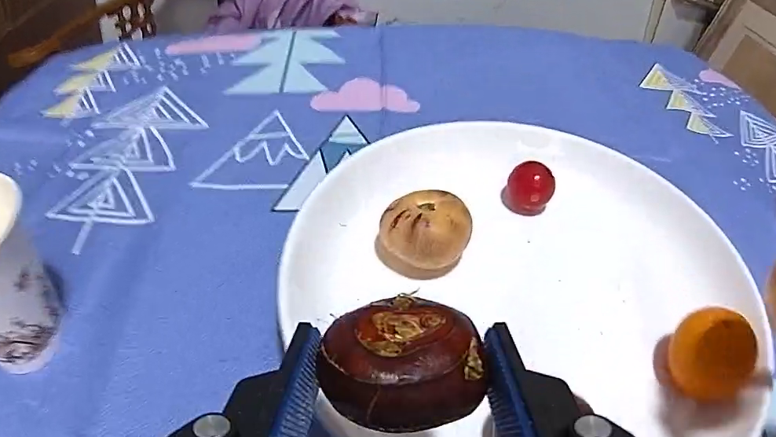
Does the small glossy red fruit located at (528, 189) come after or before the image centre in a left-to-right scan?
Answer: after
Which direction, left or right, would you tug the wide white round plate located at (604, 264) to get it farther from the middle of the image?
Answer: right
